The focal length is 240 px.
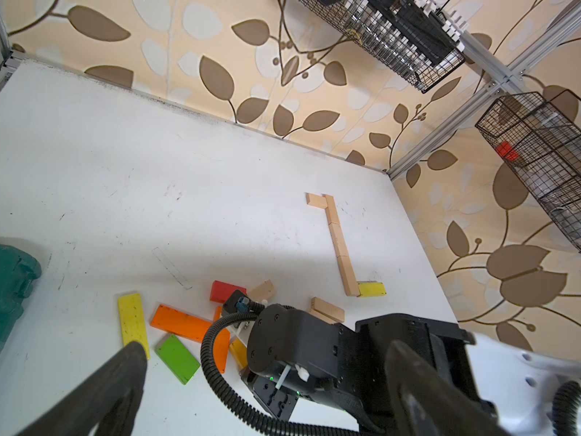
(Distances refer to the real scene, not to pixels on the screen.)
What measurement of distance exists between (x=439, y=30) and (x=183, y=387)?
0.696 metres

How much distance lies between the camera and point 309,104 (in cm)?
72.1

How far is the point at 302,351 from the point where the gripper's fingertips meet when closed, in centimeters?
11.3

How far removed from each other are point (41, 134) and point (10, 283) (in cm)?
28.1

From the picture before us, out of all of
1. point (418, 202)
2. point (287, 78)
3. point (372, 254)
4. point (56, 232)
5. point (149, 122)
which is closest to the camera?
point (56, 232)

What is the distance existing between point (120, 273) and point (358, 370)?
1.146ft

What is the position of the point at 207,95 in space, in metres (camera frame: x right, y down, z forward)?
(-0.222, -0.305, 0.623)

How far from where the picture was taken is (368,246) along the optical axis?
0.707 m

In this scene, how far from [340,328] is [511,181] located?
2.629 feet

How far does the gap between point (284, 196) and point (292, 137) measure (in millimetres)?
254

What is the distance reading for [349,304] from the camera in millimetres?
562

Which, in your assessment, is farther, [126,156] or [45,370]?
[126,156]

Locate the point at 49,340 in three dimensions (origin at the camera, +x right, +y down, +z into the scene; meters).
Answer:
(-0.301, 0.144, 0.274)

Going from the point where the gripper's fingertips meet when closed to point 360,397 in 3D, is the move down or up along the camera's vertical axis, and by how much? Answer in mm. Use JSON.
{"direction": "down", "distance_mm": 87}

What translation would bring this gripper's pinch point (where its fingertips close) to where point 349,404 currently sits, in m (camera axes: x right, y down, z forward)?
(0.057, 0.093, 0.110)

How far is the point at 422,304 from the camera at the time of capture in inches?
27.51

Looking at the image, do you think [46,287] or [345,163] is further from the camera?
[345,163]

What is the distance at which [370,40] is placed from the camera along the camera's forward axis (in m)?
0.474

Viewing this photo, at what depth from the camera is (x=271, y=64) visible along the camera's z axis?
609 millimetres

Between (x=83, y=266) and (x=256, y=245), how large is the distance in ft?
0.963

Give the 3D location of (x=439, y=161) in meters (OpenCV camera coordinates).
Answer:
(0.523, -0.188, 0.922)

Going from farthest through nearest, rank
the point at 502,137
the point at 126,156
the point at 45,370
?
the point at 502,137, the point at 126,156, the point at 45,370

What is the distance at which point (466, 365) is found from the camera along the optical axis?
0.200 meters

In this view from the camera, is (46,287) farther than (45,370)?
Yes

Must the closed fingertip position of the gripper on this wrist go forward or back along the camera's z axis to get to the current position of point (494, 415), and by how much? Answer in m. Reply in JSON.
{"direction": "forward", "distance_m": 0.087}

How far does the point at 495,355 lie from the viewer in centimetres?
20.5

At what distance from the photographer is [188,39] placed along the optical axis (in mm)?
521
